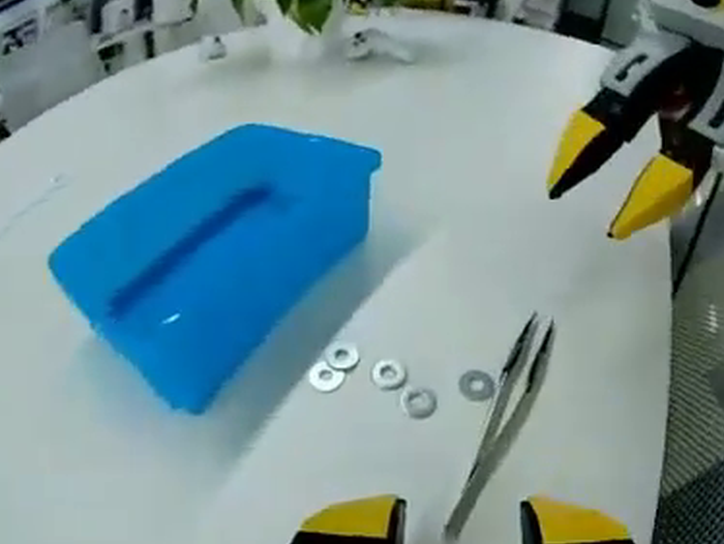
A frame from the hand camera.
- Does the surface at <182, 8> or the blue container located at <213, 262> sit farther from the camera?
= surface at <182, 8>
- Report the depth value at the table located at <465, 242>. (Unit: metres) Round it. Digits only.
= 0.25
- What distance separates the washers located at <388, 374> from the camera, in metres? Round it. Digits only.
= 0.18
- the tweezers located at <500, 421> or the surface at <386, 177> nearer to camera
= tweezers located at <500, 421>
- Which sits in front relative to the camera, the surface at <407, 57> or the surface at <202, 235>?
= surface at <202, 235>
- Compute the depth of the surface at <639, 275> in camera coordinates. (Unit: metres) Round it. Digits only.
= 0.22
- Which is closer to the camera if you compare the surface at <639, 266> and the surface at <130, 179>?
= surface at <639, 266>
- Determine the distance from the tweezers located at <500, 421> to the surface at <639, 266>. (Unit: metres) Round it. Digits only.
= 0.16
